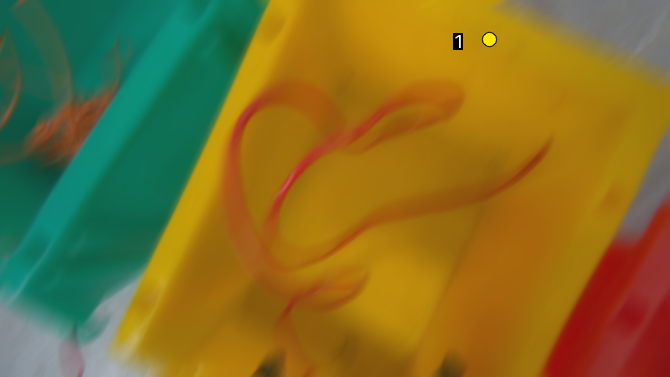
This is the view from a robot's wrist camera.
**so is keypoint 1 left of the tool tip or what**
No.

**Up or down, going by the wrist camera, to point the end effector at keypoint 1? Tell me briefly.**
Pointing the TCP at keypoint 1 means moving it in the image up.

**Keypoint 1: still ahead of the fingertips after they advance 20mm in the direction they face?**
Yes.

